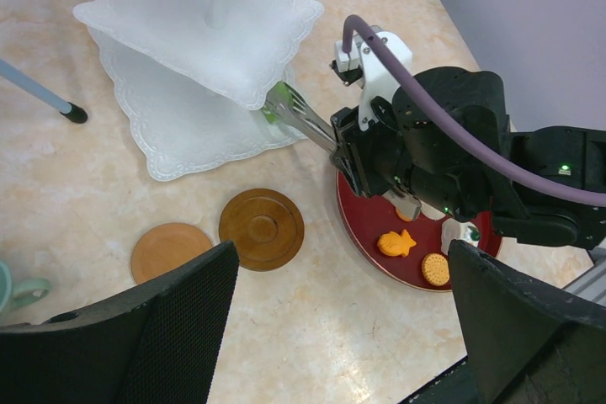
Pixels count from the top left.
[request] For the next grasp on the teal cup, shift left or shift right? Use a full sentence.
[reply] Horizontally, the teal cup is offset from the gripper to the left.
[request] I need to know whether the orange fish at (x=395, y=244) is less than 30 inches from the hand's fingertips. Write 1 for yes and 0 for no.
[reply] 1
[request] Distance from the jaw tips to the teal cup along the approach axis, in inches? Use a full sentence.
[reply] The teal cup lies ahead of the gripper tips, along the gripper axis, by 2.6 inches.
